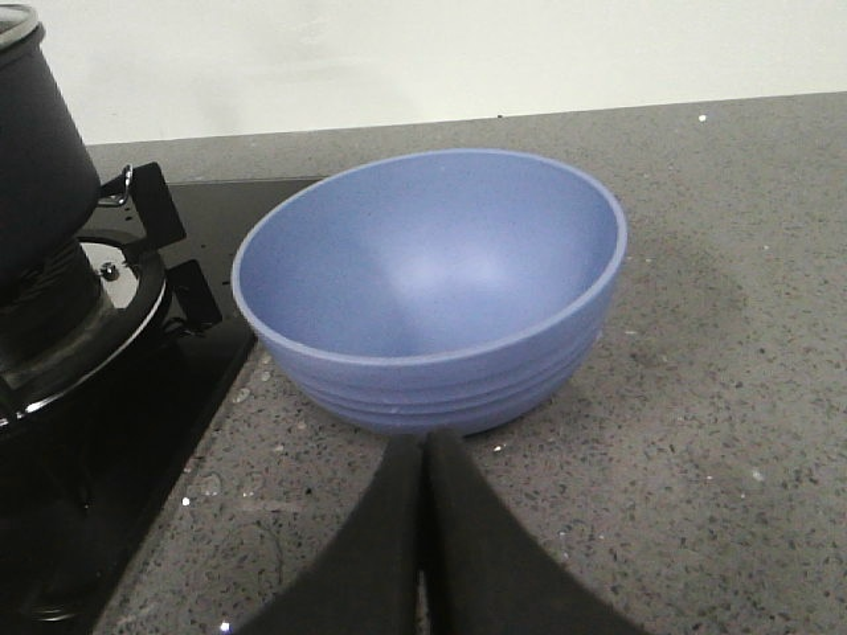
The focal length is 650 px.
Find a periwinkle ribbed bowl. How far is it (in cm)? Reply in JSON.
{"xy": [430, 293], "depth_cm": 31.8}
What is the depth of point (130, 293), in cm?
35.9
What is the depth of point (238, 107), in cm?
55.9
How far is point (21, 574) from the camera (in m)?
0.234
